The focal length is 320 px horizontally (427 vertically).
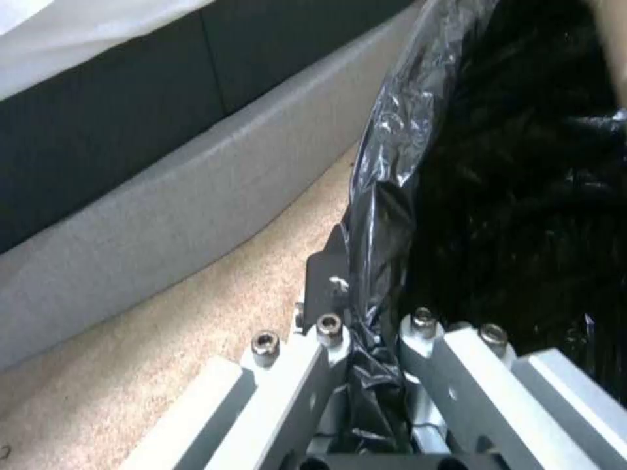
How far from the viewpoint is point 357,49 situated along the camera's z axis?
631 millimetres

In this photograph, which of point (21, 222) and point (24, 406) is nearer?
point (21, 222)

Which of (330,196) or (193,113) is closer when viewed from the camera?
(193,113)

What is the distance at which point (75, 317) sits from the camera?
1.660 ft

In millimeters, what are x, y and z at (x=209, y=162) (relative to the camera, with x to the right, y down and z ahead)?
(-156, -88, 490)

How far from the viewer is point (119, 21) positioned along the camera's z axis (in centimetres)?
33.9

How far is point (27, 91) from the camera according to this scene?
0.330m

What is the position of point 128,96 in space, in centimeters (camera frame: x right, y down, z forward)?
(-23.1, -13.6, 40.3)

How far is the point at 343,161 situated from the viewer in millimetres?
726

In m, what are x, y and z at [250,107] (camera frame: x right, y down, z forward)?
(-0.099, -0.163, 0.526)

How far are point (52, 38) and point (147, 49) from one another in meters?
0.107

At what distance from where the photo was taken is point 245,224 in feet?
1.952

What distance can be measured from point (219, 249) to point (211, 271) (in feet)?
0.112

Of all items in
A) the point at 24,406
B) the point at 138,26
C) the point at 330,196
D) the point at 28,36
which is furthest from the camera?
the point at 330,196

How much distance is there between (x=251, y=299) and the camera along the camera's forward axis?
0.543m

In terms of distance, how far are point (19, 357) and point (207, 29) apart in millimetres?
488

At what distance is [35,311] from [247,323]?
309mm

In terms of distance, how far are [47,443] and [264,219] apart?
41.4 cm

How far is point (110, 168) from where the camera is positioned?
0.421 meters

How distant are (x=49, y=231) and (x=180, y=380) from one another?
0.758 ft

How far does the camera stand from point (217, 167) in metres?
0.503

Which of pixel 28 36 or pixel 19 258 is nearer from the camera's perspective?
pixel 28 36

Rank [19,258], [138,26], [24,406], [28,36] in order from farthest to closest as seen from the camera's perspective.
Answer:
[24,406] > [19,258] > [138,26] > [28,36]
